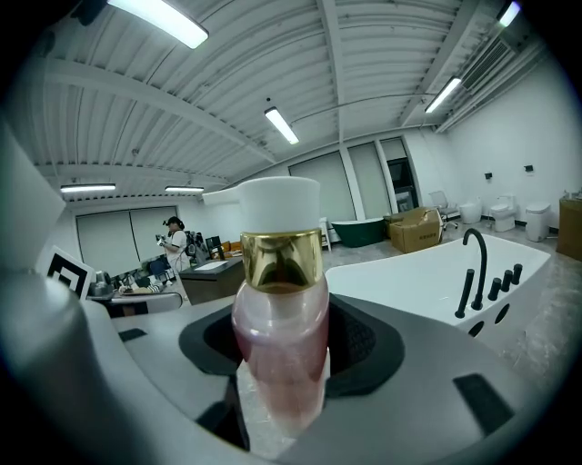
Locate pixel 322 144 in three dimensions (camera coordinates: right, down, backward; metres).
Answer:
(0.774, -2.268, -3.199)

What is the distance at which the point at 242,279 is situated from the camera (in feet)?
4.154

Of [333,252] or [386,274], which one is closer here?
[386,274]

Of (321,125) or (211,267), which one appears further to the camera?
(321,125)

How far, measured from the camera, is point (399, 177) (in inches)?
119.02

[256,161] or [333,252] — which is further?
[256,161]

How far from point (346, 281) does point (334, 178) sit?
324.1cm

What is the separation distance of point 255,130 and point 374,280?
2.982m

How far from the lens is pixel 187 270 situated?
1.323 meters

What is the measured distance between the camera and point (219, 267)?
119.5 cm

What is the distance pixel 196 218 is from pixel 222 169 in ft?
9.039

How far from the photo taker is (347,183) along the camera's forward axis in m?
3.450

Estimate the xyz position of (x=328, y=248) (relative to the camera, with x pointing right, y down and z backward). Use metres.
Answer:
(0.891, 0.411, -3.321)

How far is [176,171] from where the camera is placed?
2639mm

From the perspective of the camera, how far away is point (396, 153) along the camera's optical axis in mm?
2891

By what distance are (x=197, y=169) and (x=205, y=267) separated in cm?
304.1

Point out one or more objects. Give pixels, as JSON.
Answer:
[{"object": "pink bottle", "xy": [280, 350]}]

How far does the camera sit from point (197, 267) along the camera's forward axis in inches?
53.36
